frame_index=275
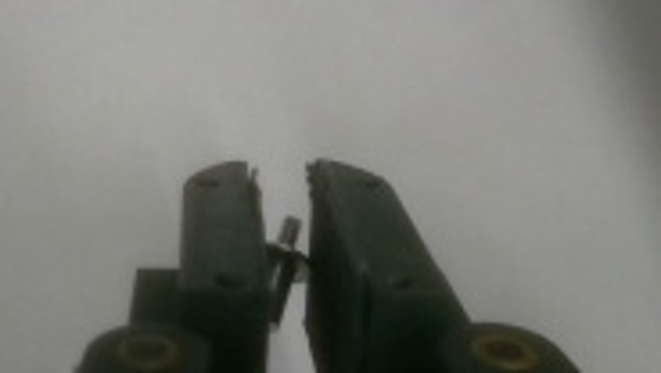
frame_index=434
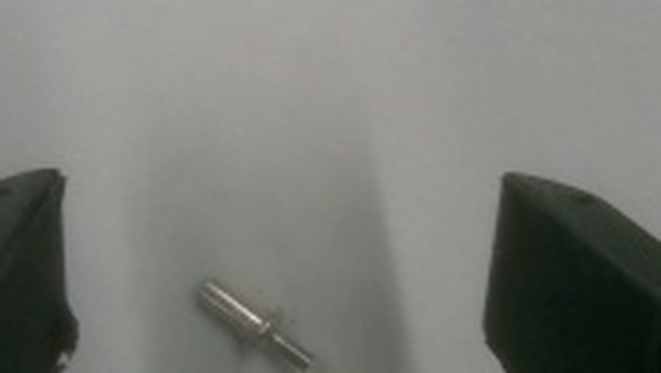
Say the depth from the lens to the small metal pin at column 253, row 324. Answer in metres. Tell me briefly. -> Looks like 0.131 m.
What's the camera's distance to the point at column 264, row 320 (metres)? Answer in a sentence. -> The point at column 264, row 320 sits about 0.131 m away.
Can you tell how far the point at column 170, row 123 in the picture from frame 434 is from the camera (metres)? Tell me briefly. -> Depth: 0.132 m.
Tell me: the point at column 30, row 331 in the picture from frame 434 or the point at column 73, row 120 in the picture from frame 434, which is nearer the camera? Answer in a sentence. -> The closer one is the point at column 30, row 331 in the picture from frame 434.
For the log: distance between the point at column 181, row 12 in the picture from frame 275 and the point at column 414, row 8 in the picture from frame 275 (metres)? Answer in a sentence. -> That's roughly 0.043 m.
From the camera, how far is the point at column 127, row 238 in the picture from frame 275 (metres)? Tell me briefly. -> Depth: 0.135 m.
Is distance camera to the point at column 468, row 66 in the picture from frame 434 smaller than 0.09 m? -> no
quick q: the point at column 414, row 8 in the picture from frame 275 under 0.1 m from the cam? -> no
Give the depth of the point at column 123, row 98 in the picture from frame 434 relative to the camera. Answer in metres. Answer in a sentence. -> It's about 0.131 m away.
